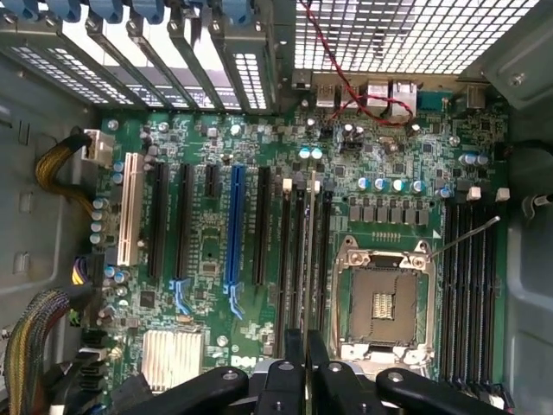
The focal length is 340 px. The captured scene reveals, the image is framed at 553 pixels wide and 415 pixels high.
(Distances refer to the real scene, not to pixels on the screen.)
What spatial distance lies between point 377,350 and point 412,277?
6.2 centimetres

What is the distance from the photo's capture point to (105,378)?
0.265 m

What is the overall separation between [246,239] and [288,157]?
0.237 feet

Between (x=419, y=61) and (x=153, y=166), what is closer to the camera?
(x=419, y=61)

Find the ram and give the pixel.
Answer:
(309, 259)

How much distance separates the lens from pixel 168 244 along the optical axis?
26.8 centimetres

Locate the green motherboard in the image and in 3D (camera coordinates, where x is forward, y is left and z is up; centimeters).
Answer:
(208, 250), at (26.8, 5.3, -3.0)

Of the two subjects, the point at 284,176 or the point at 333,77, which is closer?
the point at 333,77

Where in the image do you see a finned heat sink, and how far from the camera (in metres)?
(171, 357), 0.256 metres

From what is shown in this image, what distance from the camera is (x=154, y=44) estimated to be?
174 mm

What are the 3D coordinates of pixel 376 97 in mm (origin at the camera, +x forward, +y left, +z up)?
(229, -68, 77)

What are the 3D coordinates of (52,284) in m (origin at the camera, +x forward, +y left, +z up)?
(0.239, 0.159, -0.052)

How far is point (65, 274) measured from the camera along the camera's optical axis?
9.83 inches

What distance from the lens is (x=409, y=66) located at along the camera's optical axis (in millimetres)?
219

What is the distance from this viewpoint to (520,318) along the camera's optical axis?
0.786 feet

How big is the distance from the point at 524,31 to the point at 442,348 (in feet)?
0.693

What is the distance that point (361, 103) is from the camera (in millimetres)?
253

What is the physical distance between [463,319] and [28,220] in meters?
0.311

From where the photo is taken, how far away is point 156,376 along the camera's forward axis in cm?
25.5

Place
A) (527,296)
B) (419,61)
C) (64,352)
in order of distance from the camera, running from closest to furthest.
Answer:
(419,61) → (527,296) → (64,352)

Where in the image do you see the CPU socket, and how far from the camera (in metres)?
(381, 303), 0.258 metres
